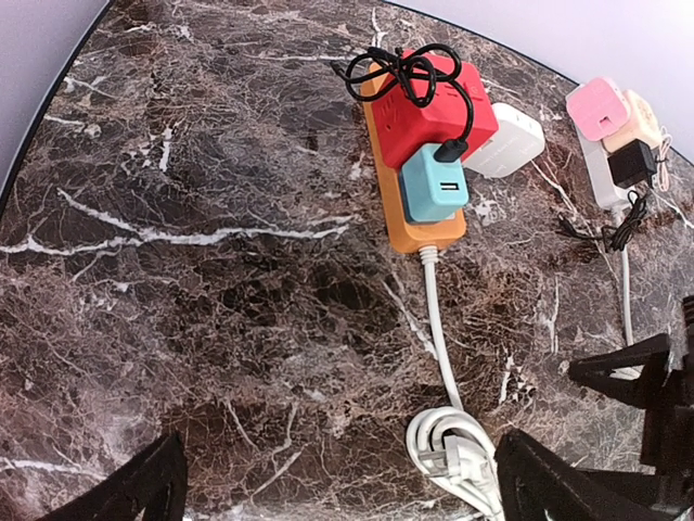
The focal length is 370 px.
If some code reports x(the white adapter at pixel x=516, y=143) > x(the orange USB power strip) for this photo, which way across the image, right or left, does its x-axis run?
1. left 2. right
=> 2. right
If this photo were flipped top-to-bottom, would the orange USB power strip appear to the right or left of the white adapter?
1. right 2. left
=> 2. left
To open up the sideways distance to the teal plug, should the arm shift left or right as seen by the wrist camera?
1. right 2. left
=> 2. left
